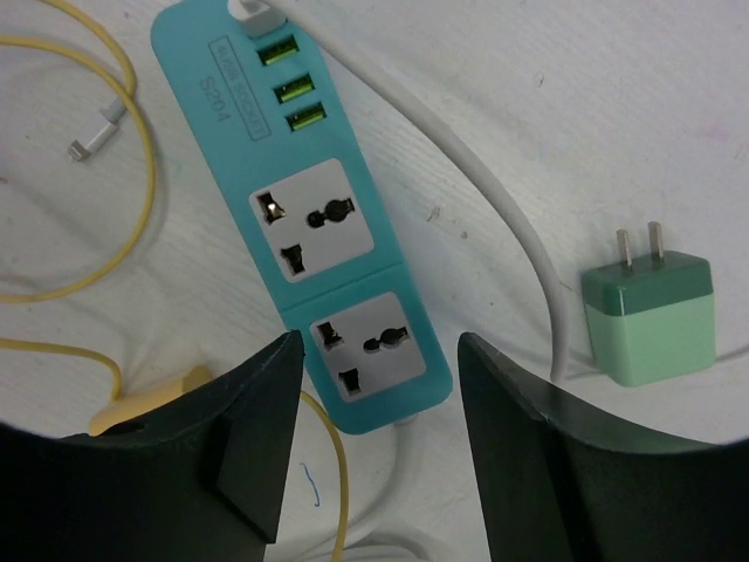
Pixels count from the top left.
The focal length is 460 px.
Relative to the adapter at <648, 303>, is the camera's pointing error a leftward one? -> yes
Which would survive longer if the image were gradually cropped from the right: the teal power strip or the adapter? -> the teal power strip
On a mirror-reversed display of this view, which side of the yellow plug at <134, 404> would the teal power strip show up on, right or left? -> left
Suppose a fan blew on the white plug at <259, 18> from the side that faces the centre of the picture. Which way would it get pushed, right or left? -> left
